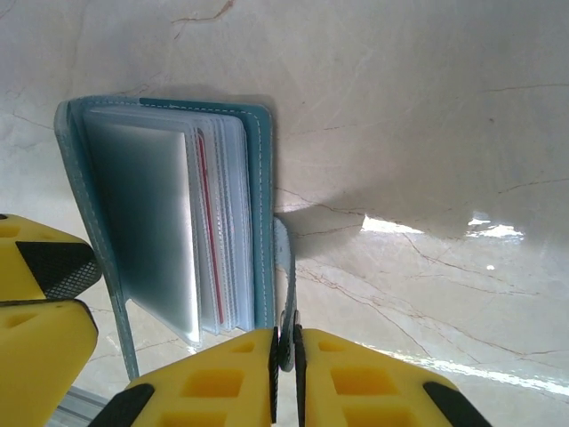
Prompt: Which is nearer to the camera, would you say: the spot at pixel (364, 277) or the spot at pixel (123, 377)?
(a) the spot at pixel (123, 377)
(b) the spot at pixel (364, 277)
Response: b

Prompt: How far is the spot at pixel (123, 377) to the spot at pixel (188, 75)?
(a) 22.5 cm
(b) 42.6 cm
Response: a

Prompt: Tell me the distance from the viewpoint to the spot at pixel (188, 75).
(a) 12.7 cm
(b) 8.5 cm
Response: a

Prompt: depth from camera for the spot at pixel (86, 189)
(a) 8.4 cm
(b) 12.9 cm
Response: b

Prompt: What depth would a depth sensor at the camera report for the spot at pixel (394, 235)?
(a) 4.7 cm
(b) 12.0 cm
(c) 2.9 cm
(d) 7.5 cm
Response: b

